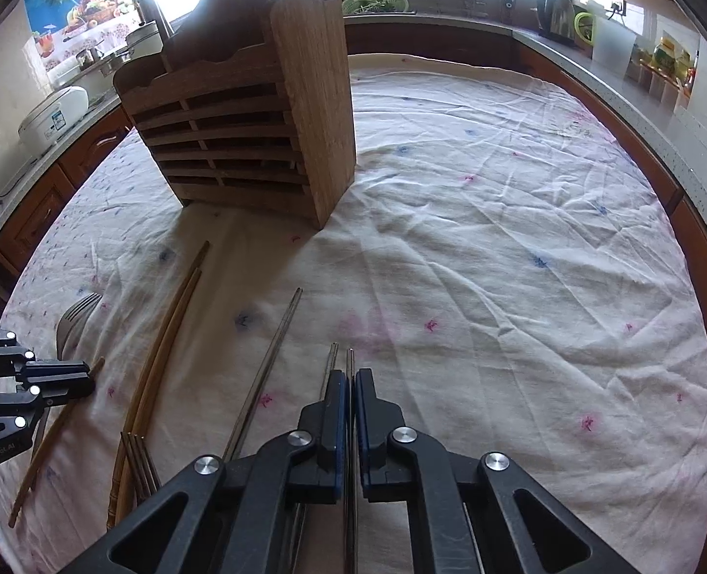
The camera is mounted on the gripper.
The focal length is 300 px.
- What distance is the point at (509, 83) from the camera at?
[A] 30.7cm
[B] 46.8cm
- A
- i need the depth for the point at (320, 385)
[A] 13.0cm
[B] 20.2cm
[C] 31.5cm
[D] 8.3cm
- A
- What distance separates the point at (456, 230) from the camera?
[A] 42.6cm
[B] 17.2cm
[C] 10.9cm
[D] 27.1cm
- B
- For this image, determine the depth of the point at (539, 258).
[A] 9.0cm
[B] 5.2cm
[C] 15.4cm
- C
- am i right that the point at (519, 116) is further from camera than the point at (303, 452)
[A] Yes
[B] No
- A
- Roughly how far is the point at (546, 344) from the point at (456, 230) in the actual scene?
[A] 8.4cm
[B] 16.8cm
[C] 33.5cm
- A
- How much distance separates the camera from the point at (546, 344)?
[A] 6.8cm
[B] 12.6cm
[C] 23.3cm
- B
